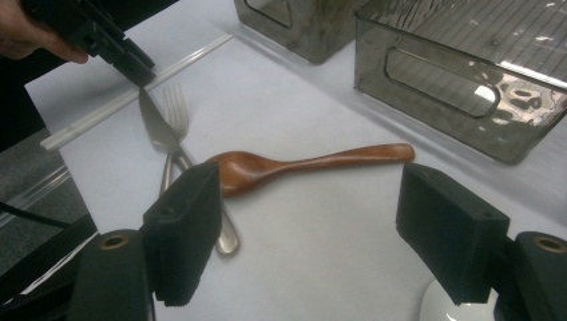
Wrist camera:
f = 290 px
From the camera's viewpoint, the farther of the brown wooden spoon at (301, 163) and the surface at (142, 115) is the surface at (142, 115).
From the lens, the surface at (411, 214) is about 3.6 inches away.
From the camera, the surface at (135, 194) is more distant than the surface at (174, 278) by 7.6 inches.
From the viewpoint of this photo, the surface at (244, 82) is 12.6 inches away.
